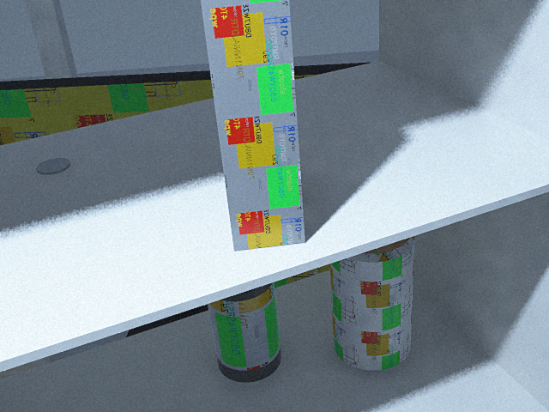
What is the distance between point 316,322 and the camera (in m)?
0.646

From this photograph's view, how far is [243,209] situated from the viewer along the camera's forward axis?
1.124 ft

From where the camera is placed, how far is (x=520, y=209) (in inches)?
19.42

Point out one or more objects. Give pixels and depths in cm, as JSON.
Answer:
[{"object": "jar", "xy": [373, 305], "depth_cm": 53.7}, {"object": "coin", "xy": [53, 166], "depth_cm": 46.9}]

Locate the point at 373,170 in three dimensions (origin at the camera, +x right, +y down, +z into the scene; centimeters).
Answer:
(6.7, -2.4, 42.7)

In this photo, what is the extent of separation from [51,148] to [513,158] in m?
0.345

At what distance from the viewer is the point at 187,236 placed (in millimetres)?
373

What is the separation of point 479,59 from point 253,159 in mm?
251

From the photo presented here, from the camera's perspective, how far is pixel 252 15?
0.959ft

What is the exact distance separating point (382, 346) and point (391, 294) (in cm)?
5.6

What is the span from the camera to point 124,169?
45.9 cm

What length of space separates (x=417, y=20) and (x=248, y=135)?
0.295m

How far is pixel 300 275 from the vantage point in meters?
0.895

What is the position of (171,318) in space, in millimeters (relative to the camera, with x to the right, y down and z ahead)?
(-165, 180, 1024)

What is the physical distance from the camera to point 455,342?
1.985ft

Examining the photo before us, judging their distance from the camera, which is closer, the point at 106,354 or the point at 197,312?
the point at 106,354

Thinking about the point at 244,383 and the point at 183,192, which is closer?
the point at 183,192

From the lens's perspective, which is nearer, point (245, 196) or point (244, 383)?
point (245, 196)
